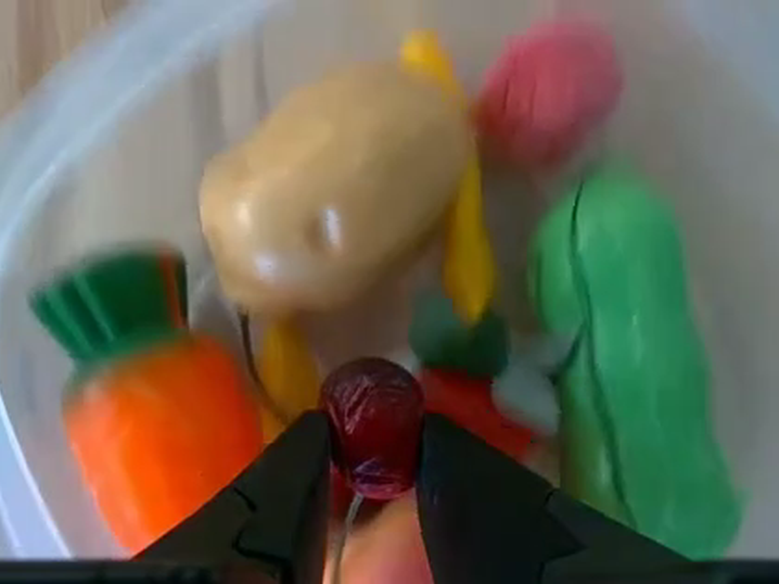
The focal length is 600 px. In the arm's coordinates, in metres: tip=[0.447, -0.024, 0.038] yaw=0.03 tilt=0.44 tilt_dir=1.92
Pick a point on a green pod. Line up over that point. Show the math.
Green pod: pixel (629, 369)
Going straight down, the gripper lands at: (382, 441)
Gap right in the image ~ 0.048 m
Gap up in the image ~ 0.013 m
Image right, in the arm's axes = (cos(yaw), sin(yaw)) = (cos(0.03), sin(0.03)) = (1.000, 0.030)
Image up, in the arm's axes = (-sin(yaw), cos(yaw)) = (-0.030, 1.000)
Move = gap right * image right + gap up * image up = 0.048 * (1.000, 0.030) + 0.013 * (-0.030, 1.000) = (0.048, 0.014) m
Target = tip + move = (0.447, -0.024) + (0.048, 0.014) = (0.495, -0.010) m
Length of the move = sqrt(0.048**2 + 0.014**2) = 0.050 m
Lined up already (within 0.02 m)? 0.050 >= 0.02, so no
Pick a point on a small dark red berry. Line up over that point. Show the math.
Small dark red berry: pixel (371, 418)
Going straight down, the gripper lands at: (382, 441)
Gap right in the image ~ -0.001 m
Gap up in the image ~ 0.005 m
Image right, in the arm's axes = (cos(yaw), sin(yaw)) = (cos(0.03), sin(0.03)) = (1.000, 0.030)
Image up, in the arm's axes = (-sin(yaw), cos(yaw)) = (-0.030, 1.000)
Move = gap right * image right + gap up * image up = -0.001 * (1.000, 0.030) + 0.005 * (-0.030, 1.000) = (-0.001, 0.005) m
Target = tip + move = (0.447, -0.024) + (-0.001, 0.005) = (0.446, -0.019) m
Length of the move = sqrt((-0.001)**2 + 0.005**2) = 0.005 m
Lined up already (within 0.02 m)? 0.005 < 0.02, so yes
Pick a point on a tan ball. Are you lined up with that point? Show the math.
Tan ball: pixel (332, 193)
Going straight down, the gripper lands at: (382, 441)
Gap right in the image ~ -0.010 m
Gap up in the image ~ 0.047 m
Image right, in the arm's axes = (cos(yaw), sin(yaw)) = (cos(0.03), sin(0.03)) = (1.000, 0.030)
Image up, in the arm's axes = (-sin(yaw), cos(yaw)) = (-0.030, 1.000)
Move = gap right * image right + gap up * image up = -0.010 * (1.000, 0.030) + 0.047 * (-0.030, 1.000) = (-0.011, 0.047) m
Target = tip + move = (0.447, -0.024) + (-0.011, 0.047) = (0.436, 0.023) m
Length of the move = sqrt((-0.011)**2 + 0.047**2) = 0.048 m
Lined up (within 0.02 m)? 0.048 >= 0.02, so no
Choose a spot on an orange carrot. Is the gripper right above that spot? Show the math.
Orange carrot: pixel (153, 416)
Going straight down, the gripper lands at: (382, 441)
Gap right in the image ~ -0.048 m
Gap up in the image ~ 0.003 m
Image right, in the arm's axes = (cos(yaw), sin(yaw)) = (cos(0.03), sin(0.03)) = (1.000, 0.030)
Image up, in the arm's axes = (-sin(yaw), cos(yaw)) = (-0.030, 1.000)
Move = gap right * image right + gap up * image up = -0.048 * (1.000, 0.030) + 0.003 * (-0.030, 1.000) = (-0.048, 0.002) m
Target = tip + move = (0.447, -0.024) + (-0.048, 0.002) = (0.399, -0.022) m
Length of the move = sqrt((-0.048)**2 + 0.002**2) = 0.048 m
Lined up (within 0.02 m)? 0.048 >= 0.02, so no
